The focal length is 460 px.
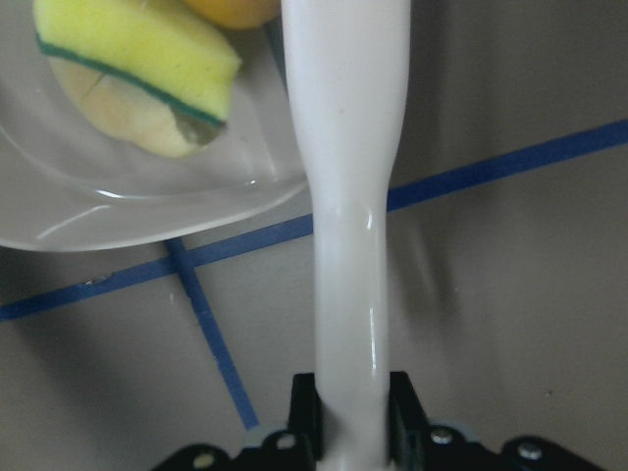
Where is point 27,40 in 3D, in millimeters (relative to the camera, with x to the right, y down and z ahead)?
(-135, -92, 212)

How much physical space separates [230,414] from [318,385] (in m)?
0.146

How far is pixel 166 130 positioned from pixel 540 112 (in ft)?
0.520

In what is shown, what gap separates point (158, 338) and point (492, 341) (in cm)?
17.8

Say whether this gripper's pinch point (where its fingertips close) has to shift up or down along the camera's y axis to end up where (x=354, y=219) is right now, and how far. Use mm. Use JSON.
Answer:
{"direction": "up", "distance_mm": 63}

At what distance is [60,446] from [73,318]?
9.9cm

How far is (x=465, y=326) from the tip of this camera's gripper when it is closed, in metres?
0.089

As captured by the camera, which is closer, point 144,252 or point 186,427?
point 144,252

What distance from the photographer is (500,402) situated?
0.765 feet

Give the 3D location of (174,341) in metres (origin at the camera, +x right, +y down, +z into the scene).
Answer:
(-0.079, 0.058, 0.254)

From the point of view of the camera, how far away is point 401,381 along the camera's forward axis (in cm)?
14.9

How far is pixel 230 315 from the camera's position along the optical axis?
0.243 metres

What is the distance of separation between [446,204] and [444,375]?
0.090m

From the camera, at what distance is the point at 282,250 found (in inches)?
8.94

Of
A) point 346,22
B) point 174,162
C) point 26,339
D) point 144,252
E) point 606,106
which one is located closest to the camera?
point 346,22

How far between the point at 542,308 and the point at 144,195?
0.652 ft

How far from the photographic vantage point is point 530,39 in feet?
0.598

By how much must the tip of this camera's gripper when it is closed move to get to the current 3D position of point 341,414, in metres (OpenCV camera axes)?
(-0.004, -0.005, -0.026)

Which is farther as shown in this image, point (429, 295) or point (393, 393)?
point (429, 295)

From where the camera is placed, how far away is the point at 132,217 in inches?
8.27

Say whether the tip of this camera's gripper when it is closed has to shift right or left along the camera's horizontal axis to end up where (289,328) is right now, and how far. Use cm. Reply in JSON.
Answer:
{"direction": "left", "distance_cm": 2.6}

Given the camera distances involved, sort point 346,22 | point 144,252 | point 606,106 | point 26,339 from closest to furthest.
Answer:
1. point 346,22
2. point 606,106
3. point 144,252
4. point 26,339

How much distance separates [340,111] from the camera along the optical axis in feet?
0.434

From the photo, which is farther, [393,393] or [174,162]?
[174,162]

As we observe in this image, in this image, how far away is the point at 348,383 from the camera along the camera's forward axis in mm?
135

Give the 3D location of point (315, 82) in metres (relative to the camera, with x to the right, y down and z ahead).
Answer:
(0.000, -0.045, 0.133)

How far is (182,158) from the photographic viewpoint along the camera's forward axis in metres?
0.214
